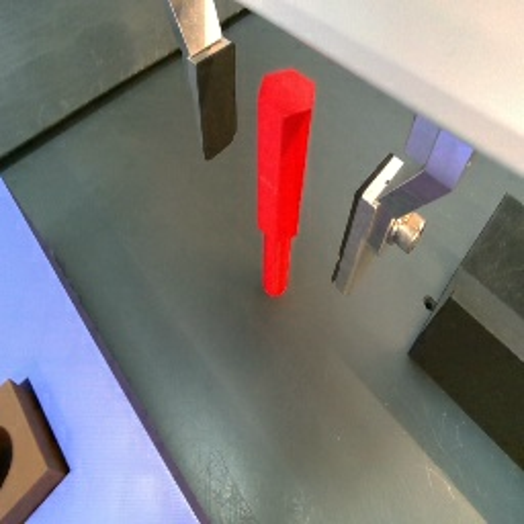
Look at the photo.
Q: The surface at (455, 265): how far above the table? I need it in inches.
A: 0.0 inches
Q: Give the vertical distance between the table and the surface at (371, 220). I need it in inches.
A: 3.4 inches
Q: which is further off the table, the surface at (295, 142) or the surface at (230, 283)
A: The surface at (295, 142)
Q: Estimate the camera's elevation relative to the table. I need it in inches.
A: 6.6 inches
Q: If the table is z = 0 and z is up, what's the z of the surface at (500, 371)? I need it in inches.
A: 1.4 inches
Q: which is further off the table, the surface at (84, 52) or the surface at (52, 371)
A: The surface at (52, 371)
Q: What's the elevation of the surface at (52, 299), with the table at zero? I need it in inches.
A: 2.1 inches
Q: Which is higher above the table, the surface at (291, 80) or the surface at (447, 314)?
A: The surface at (291, 80)
